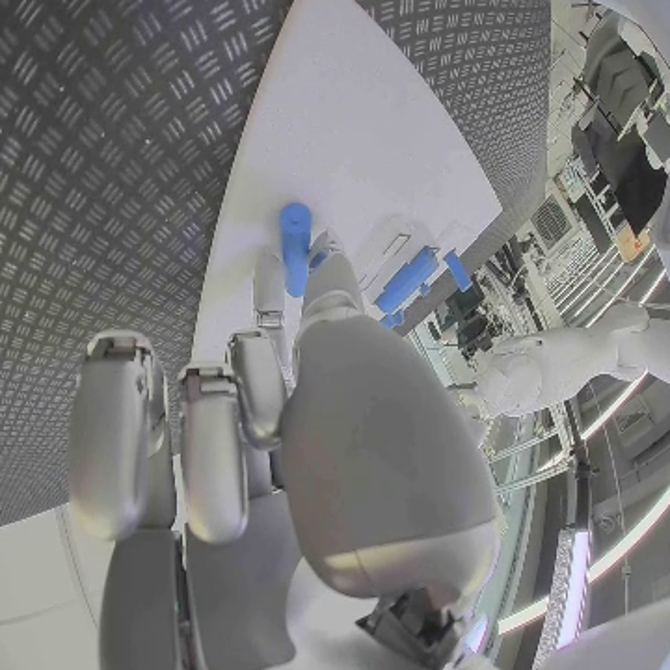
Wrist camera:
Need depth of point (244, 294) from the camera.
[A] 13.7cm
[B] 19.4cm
A
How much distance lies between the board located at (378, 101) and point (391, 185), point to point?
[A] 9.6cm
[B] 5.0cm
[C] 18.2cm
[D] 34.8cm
B
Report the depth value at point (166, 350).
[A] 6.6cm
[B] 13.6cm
B
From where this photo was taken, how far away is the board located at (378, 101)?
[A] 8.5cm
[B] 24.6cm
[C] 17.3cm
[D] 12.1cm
A
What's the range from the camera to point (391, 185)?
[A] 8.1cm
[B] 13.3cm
B
